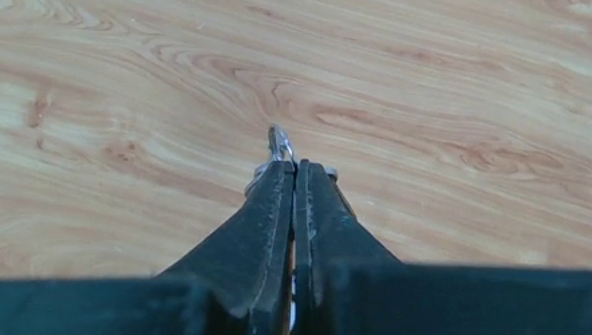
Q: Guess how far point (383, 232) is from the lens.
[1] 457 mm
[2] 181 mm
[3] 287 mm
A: [1] 457 mm
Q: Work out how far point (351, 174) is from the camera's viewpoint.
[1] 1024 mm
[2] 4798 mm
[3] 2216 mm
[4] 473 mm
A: [4] 473 mm
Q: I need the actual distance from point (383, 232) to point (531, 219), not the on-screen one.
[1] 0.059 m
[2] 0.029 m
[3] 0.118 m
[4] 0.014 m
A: [3] 0.118 m
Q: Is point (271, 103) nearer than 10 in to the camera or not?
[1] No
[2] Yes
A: [1] No
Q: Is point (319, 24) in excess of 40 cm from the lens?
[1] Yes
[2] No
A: [1] Yes
